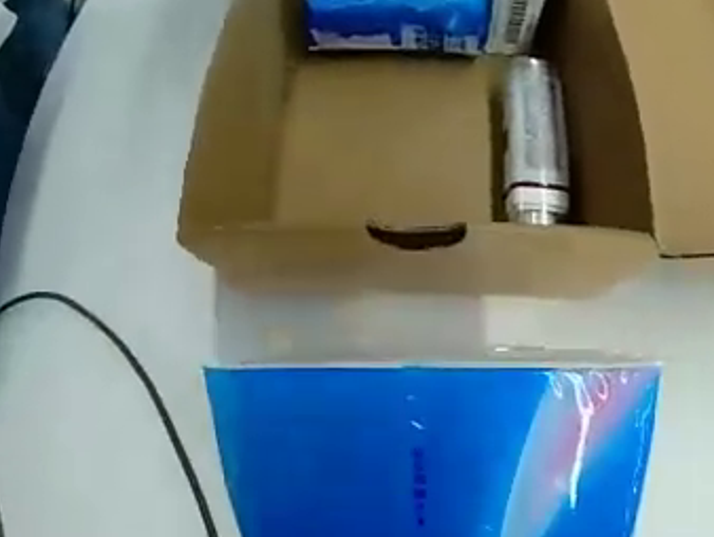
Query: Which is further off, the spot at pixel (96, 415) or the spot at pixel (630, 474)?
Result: The spot at pixel (96, 415).
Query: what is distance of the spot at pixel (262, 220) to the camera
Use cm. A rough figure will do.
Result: 22 cm.
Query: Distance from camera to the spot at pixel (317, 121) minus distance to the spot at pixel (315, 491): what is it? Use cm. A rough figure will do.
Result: 17 cm.
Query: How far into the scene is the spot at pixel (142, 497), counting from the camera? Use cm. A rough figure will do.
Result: 20 cm.
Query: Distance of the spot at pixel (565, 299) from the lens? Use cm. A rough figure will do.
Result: 20 cm.
